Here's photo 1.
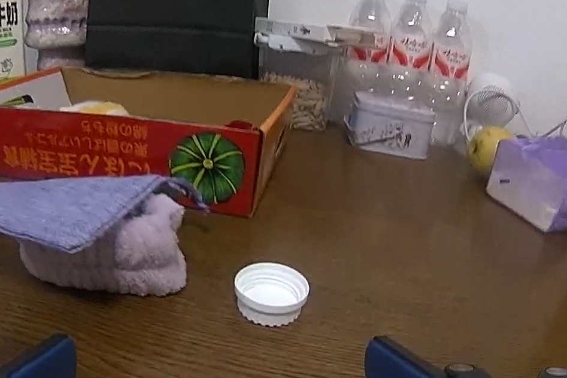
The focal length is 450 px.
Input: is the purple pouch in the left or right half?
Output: right
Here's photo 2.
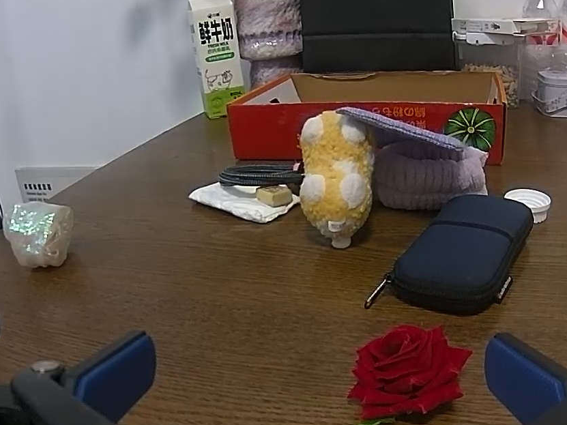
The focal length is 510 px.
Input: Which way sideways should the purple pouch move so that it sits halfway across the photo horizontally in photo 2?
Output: left
